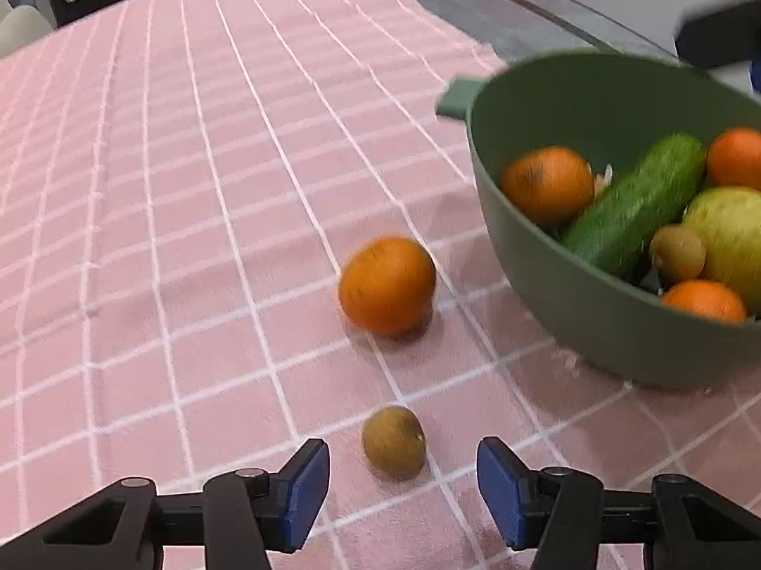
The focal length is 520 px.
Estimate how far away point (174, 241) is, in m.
0.283
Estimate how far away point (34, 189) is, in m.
0.333
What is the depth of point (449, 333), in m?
0.238
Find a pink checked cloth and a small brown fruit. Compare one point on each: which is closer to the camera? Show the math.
Pink checked cloth: at (117, 206), depth ≈ 30.6 cm
Small brown fruit: at (394, 441), depth ≈ 18.8 cm
Depths: 18.8 < 30.6
Closer: small brown fruit
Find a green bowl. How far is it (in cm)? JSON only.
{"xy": [665, 348], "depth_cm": 16.4}
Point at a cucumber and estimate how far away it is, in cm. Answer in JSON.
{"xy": [635, 204], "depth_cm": 21.7}
